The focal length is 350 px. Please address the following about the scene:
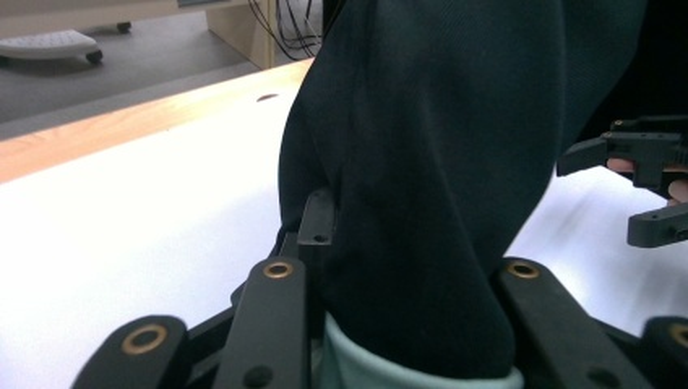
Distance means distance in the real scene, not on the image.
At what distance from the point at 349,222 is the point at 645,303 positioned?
36.0 centimetres

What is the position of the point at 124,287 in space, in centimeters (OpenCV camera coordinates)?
(-15.9, 6.9, 25.4)

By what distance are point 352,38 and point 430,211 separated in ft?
0.156

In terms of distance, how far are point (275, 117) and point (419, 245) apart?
1.270ft

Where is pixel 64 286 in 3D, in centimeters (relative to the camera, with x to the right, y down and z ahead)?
(-19.9, 6.6, 24.9)

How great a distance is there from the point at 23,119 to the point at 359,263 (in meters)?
1.658

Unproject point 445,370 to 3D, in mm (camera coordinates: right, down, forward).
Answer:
(19, 32, 64)

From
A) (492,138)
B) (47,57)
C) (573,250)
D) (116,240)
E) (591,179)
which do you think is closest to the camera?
(492,138)

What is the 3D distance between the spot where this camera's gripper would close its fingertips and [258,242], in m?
0.204

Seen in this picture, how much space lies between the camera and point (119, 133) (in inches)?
15.54

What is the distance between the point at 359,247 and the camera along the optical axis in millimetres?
72

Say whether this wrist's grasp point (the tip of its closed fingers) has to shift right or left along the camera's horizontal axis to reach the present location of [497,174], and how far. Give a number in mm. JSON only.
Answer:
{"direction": "right", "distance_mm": 18}

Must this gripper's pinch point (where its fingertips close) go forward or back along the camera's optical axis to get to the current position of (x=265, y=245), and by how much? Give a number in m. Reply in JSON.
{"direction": "forward", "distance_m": 0.183}

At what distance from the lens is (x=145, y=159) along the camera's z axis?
1.136 ft

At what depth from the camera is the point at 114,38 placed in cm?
172.6

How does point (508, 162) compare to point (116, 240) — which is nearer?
point (508, 162)

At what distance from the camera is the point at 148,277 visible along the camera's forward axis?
262 mm

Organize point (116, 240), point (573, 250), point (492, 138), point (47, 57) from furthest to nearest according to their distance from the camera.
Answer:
point (47, 57), point (573, 250), point (116, 240), point (492, 138)

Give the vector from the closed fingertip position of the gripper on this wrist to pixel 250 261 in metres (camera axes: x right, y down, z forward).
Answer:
(-0.085, 0.048, 0.170)

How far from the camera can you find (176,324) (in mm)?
62

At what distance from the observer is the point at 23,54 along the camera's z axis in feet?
4.535

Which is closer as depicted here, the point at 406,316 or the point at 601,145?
the point at 406,316

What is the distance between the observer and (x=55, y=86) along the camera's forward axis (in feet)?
4.587

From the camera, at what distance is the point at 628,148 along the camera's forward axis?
274mm

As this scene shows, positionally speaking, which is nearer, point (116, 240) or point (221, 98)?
point (116, 240)

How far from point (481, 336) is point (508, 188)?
27mm

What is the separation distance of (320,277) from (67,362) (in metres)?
0.232
